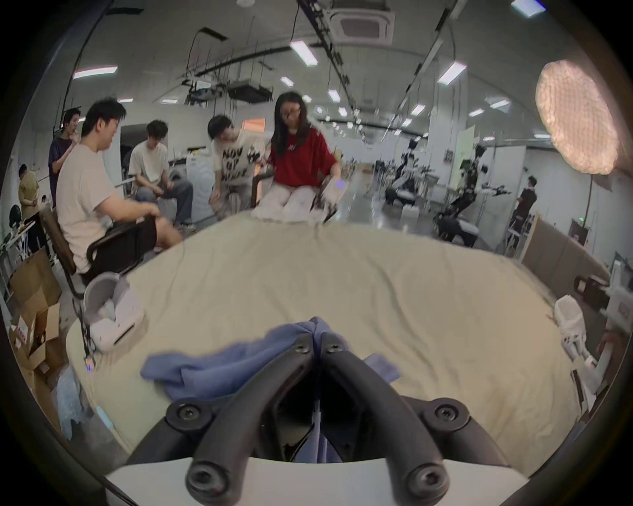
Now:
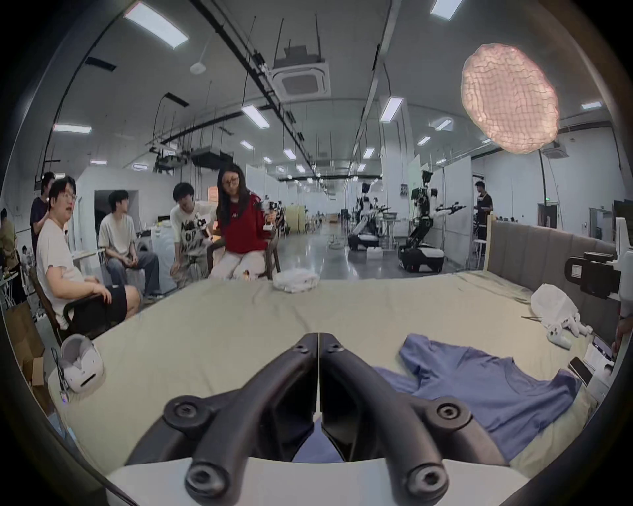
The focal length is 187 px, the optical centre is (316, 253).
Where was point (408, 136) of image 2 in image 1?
[463, 105]
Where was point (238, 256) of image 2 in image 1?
[288, 190]
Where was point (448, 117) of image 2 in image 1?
[506, 98]
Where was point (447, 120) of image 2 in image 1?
[504, 100]
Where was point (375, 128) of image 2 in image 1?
[429, 88]
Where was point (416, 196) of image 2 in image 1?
[465, 166]
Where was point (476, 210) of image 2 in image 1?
[518, 201]
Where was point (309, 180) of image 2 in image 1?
[348, 125]
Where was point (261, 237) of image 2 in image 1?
[316, 172]
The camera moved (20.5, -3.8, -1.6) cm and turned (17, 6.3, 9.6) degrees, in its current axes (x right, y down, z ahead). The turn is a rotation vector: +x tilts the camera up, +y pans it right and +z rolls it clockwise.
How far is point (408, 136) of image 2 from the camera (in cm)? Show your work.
In image 1: (463, 105)
Lens distortion: too large to triangulate
Estimated depth ≈ 502.9 cm
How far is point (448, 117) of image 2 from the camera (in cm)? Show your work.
In image 1: (506, 98)
Lens distortion: too large to triangulate
Estimated depth ≈ 467.2 cm
